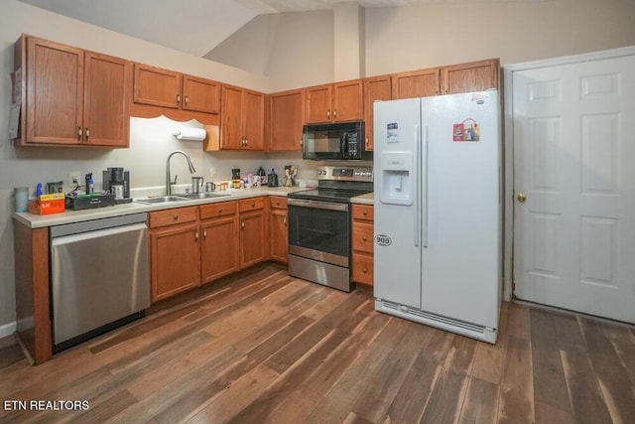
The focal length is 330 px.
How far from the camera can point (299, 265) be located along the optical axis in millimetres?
3523

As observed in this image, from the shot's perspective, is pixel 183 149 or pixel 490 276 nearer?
pixel 490 276

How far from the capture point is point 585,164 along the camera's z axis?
2.57m

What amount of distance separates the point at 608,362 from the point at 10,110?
4.28 meters

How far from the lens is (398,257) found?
2654 millimetres

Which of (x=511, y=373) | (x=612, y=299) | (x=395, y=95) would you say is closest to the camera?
(x=511, y=373)

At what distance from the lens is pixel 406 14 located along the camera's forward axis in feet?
11.3

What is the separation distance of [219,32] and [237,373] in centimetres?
357

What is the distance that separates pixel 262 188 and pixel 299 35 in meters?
1.96

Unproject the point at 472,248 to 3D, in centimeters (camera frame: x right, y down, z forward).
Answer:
(109, 26, 232)

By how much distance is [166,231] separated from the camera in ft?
8.94

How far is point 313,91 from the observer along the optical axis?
3.78 meters

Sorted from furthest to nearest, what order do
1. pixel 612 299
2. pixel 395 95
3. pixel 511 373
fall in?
1. pixel 395 95
2. pixel 612 299
3. pixel 511 373

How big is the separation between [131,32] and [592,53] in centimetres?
384

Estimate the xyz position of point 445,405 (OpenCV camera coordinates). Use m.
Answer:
(0.65, 0.98, 1.68)

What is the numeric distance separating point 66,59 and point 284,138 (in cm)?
219

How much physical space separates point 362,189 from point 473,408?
2.43 metres

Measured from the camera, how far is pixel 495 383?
184 centimetres

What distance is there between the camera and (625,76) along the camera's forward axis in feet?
7.88

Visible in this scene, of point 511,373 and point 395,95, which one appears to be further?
point 395,95

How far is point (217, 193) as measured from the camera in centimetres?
364

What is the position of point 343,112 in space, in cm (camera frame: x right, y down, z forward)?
(28, -107, 357)

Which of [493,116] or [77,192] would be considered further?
[77,192]
